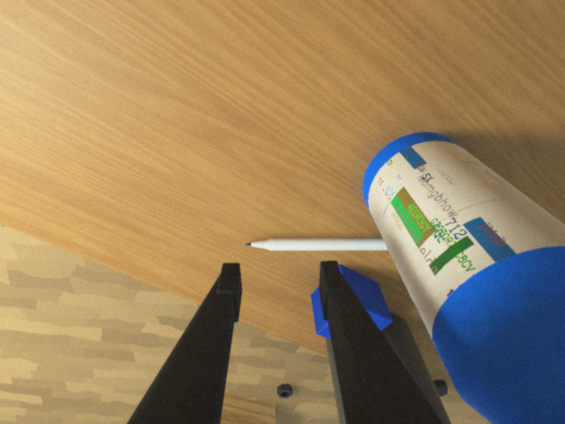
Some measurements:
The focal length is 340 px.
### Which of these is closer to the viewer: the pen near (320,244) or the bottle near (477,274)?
The bottle, I think.

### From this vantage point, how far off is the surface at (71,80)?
Around 17.1 cm.

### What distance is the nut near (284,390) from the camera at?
It's roughly 31.7 cm from the lens.

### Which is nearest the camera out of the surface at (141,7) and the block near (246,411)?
The surface at (141,7) is closer to the camera.

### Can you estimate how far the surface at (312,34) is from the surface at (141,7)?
About 8.1 cm apart.

